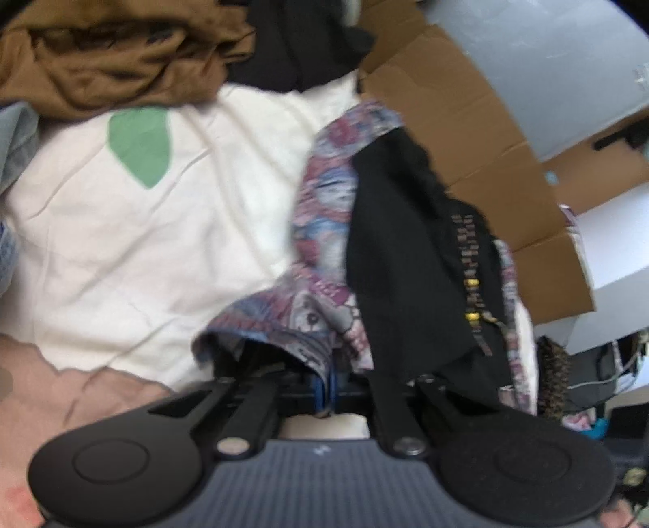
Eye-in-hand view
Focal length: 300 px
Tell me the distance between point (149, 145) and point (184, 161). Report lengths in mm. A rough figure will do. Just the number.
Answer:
27
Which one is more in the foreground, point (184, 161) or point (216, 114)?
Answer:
point (184, 161)
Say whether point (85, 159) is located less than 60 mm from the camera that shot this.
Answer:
No
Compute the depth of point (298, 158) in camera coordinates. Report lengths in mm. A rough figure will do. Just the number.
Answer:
264
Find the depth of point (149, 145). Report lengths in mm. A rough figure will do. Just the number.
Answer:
152
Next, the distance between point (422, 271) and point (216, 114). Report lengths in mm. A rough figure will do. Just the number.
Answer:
239
